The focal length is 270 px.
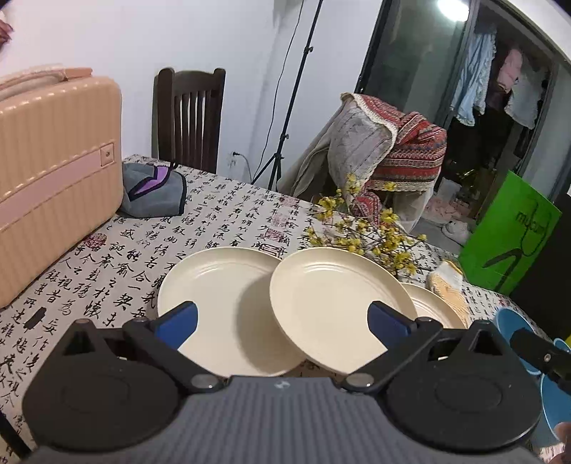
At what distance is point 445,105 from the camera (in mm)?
1543

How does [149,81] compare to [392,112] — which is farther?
[392,112]

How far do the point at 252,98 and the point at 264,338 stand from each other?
153.2cm

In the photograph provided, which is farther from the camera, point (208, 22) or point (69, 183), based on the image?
point (208, 22)

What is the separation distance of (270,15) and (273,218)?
1401 mm

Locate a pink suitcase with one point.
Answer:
[54,178]

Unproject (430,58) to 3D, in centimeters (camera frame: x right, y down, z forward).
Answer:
(107.0, -131.2, 140.0)

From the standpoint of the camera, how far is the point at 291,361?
0.282 m

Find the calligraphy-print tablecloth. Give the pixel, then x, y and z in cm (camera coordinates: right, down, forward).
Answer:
(118, 264), at (-24.0, 3.9, 33.3)

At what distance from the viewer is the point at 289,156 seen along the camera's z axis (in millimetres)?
1738

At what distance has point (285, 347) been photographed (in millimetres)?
303

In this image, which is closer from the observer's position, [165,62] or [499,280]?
[499,280]

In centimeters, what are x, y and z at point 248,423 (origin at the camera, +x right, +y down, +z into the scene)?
(-0.7, 3.9, 4.5)

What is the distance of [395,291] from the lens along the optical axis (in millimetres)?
356

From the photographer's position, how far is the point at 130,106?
21.43 inches

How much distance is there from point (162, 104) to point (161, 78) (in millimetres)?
80

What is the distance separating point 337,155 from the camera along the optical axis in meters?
0.948

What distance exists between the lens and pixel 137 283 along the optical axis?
0.320 meters

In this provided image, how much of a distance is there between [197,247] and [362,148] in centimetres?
70.4
